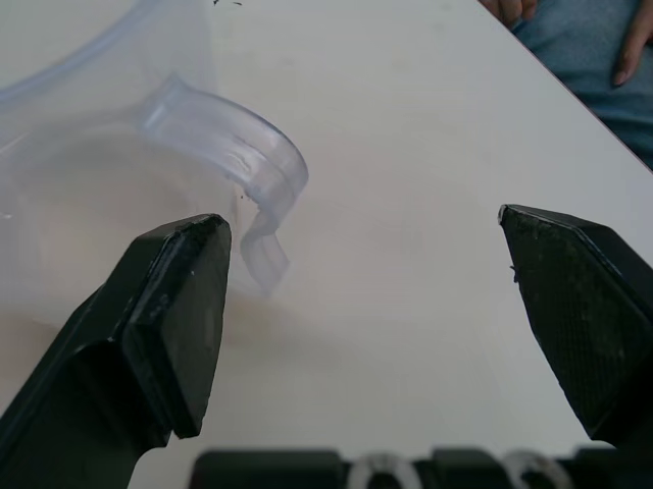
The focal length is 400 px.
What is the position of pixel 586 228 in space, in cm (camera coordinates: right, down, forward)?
(4.8, -0.2, 7.2)

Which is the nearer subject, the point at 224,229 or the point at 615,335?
the point at 615,335

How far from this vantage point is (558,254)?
0.245ft

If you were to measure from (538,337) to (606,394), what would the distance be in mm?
20

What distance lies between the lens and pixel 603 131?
24.0 centimetres

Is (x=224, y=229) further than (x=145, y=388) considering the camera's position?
Yes

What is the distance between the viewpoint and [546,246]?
79 millimetres

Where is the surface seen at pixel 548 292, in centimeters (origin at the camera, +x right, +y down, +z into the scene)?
(4.4, 1.0, 7.8)

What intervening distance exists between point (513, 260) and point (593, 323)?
3.1 centimetres

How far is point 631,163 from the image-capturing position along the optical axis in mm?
225

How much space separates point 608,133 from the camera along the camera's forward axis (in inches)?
9.44

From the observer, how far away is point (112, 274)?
0.207 ft

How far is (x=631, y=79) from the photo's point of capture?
56.7 centimetres

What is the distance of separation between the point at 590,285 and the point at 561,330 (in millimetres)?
12

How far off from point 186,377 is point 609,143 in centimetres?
26.9

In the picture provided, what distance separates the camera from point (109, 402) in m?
0.057

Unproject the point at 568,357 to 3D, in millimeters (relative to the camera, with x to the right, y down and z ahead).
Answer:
(44, 21, 71)

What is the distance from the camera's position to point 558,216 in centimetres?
8.2

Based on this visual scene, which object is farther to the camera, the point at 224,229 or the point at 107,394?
the point at 224,229
